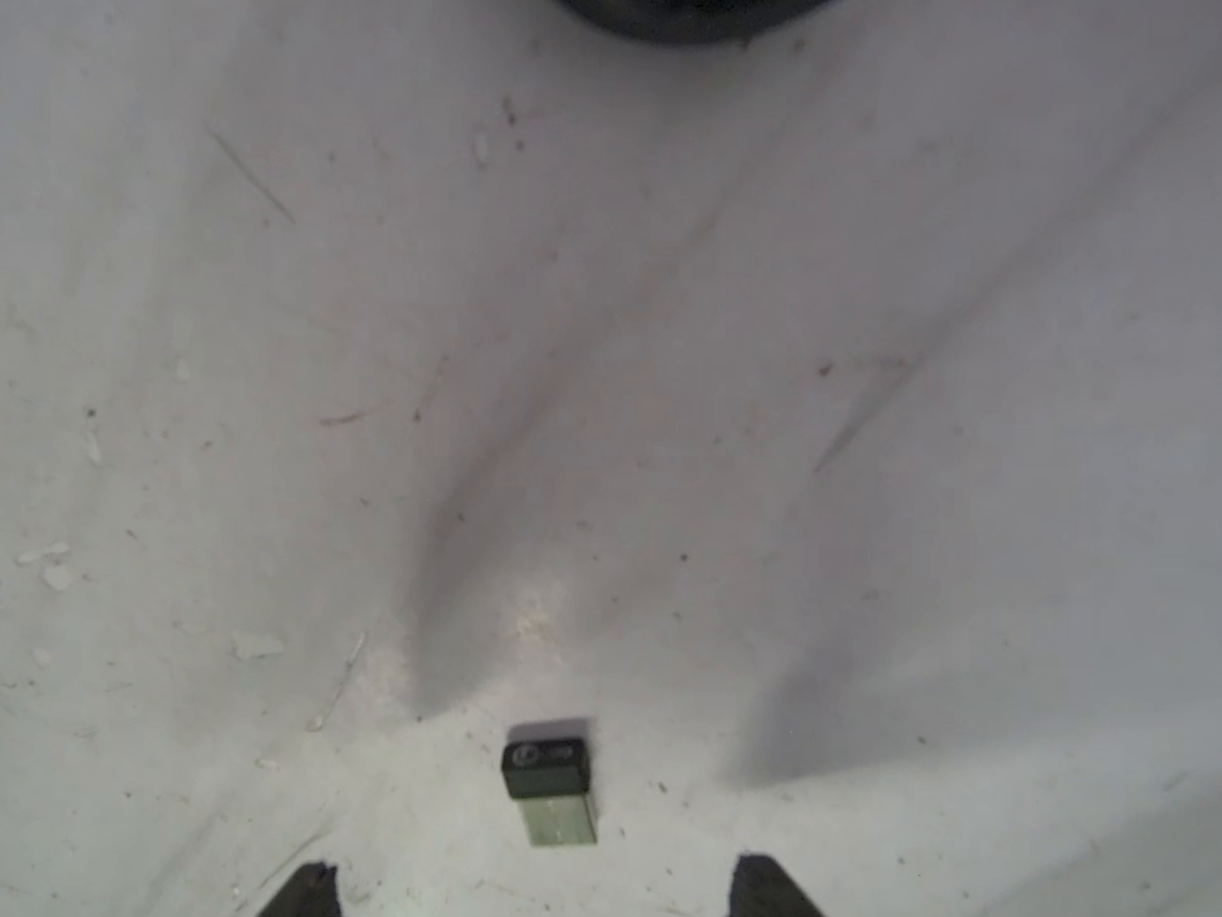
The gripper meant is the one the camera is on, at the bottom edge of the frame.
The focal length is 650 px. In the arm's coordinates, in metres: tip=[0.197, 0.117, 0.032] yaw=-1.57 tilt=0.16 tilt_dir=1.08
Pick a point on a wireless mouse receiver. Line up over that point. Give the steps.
Wireless mouse receiver: at (546, 792)
Where the gripper would land: (547, 807)
Gap right in the image: about 0.000 m
Gap up in the image: about 0.003 m
Image right, in the arm's axes = (cos(yaw), sin(yaw)) = (cos(-1.57), sin(-1.57)) = (0.001, -1.000)
Image up, in the arm's axes = (-sin(yaw), cos(yaw)) = (1.000, 0.001)
Move = gap right * image right + gap up * image up = 0.000 * (0.001, -1.000) + 0.003 * (1.000, 0.001) = (0.003, 0.000) m
Target = tip + move = (0.197, 0.117) + (0.003, 0.000) = (0.200, 0.117) m
Distance to move = sqrt(0.003^2 + 0.000^2) = 0.003 m
Lined up before moving (within 0.02 m)? 0.003 < 0.02, so yes
